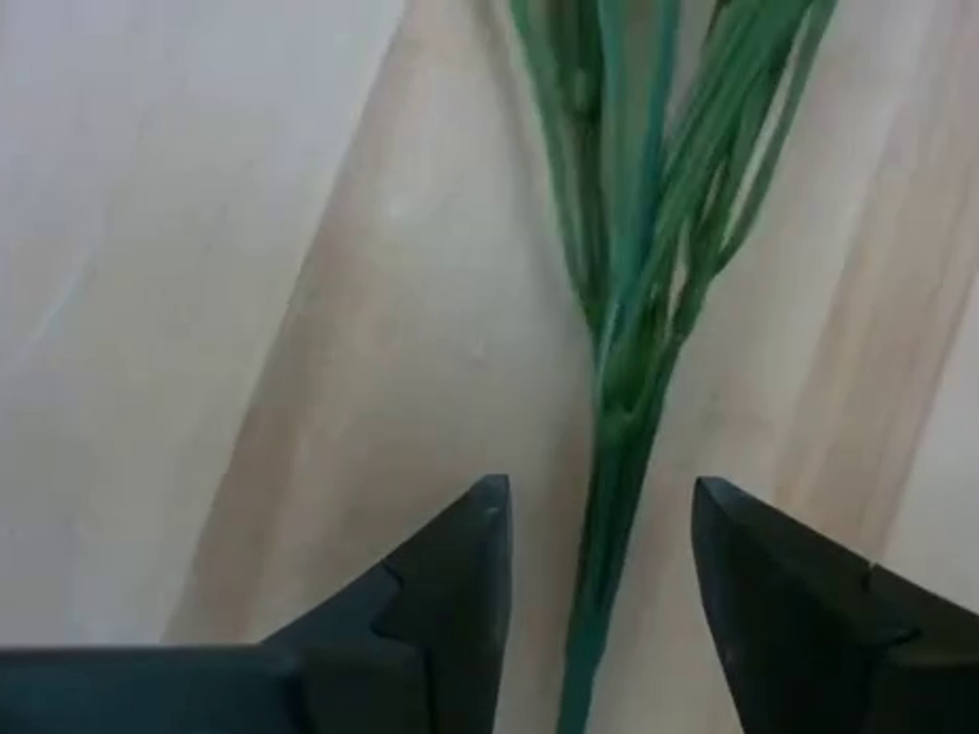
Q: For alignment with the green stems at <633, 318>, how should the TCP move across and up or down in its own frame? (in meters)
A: 0.004 right and 0.029 up
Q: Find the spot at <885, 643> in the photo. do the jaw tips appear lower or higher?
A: higher
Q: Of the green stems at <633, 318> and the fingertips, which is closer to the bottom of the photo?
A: the fingertips
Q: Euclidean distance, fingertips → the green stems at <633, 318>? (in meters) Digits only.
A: 0.030
